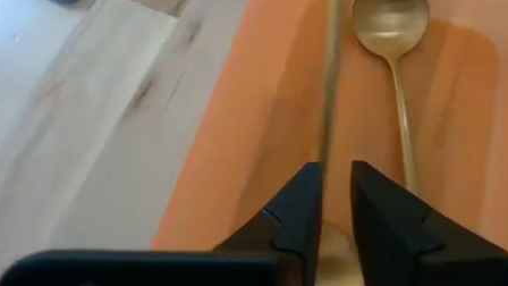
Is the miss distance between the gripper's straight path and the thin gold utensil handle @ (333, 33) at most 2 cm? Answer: No
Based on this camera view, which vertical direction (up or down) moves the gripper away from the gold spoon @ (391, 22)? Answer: down
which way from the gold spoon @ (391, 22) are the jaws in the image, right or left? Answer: left
